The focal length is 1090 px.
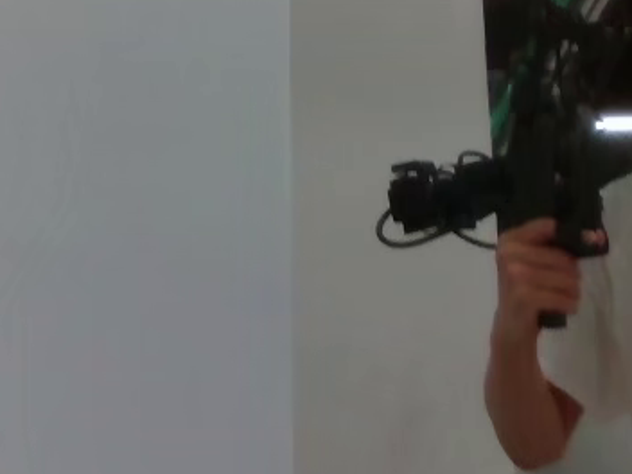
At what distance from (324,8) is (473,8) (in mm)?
300

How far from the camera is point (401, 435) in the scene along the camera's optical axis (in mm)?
1843

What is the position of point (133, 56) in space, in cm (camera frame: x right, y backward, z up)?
(-15.7, -92.8, 15.6)

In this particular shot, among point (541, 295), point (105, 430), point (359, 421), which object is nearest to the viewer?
point (105, 430)

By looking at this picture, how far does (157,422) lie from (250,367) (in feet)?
0.275

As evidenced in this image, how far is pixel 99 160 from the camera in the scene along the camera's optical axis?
892 mm

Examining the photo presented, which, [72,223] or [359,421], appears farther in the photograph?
[359,421]

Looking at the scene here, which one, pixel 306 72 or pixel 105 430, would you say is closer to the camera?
pixel 105 430

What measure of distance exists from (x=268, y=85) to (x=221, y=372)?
0.830ft

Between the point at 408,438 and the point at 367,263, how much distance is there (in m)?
0.306

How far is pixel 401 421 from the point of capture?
1.850 m

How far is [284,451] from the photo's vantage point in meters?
0.845

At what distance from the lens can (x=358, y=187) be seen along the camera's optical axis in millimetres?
1994

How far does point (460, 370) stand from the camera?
6.200ft

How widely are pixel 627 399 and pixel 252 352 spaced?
0.577 m

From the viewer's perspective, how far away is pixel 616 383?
50.53 inches

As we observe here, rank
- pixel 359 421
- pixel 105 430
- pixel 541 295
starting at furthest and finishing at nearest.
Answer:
pixel 359 421, pixel 541 295, pixel 105 430

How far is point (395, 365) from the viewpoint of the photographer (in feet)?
6.166

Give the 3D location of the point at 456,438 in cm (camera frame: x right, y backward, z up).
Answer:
(22.8, -185.9, -33.1)

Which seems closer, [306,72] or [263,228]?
[263,228]

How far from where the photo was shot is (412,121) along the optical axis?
2061mm

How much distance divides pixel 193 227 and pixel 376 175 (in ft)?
3.766

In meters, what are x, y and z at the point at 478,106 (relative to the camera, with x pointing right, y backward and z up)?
(0.305, -2.095, 0.247)
